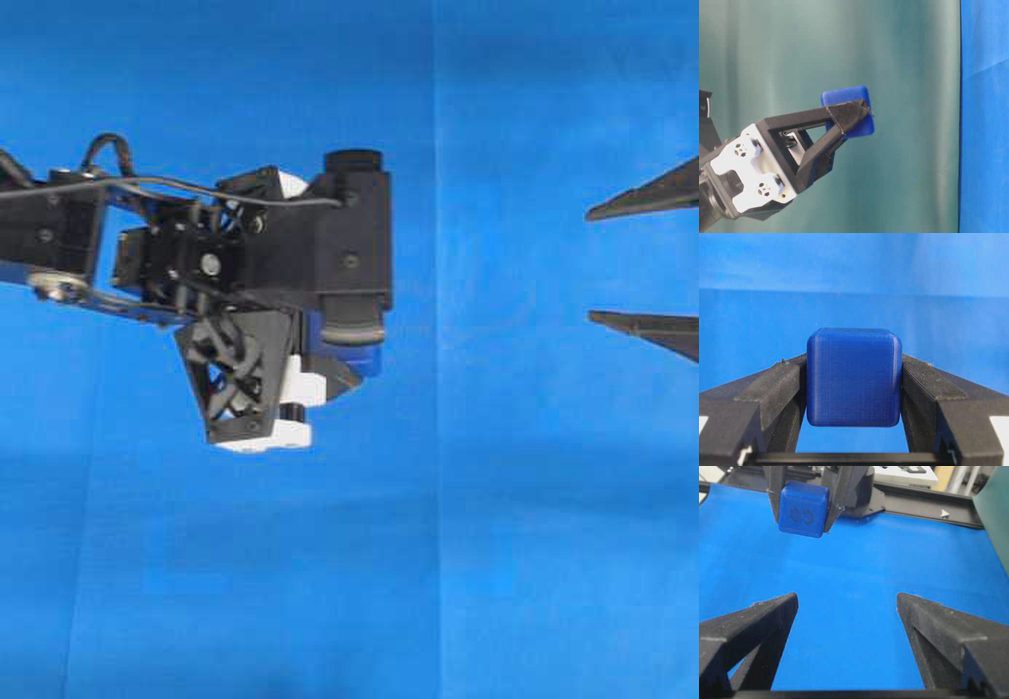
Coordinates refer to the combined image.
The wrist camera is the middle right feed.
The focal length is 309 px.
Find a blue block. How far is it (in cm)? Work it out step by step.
Location: (852, 377)
Endpoints: (806, 377), (900, 377)
Apparent size = 900 − 806 = 94 px
Real size ≈ 4.0 cm
Distance = focal length × real size ÷ apparent size = 309 × 4.0 ÷ 94 = 13.1 cm
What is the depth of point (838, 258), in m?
0.368
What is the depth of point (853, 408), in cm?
13.3
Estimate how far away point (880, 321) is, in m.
0.370
